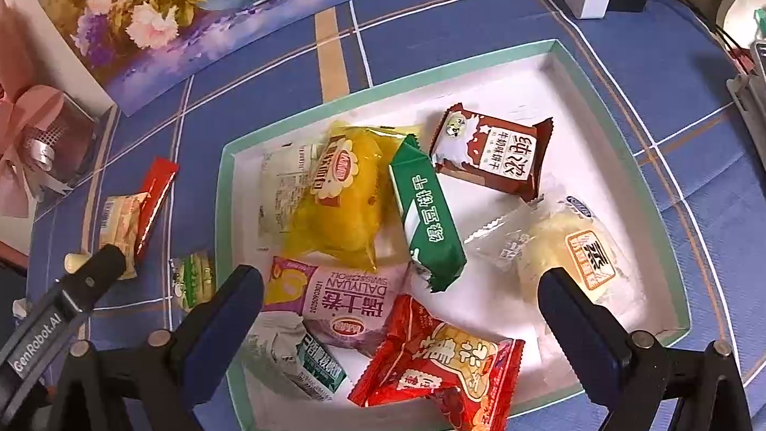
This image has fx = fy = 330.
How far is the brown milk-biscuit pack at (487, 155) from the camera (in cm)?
21.4
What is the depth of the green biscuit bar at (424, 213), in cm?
17.9
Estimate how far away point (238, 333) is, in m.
0.082
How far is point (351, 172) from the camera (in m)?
0.193
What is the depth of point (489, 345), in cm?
14.0
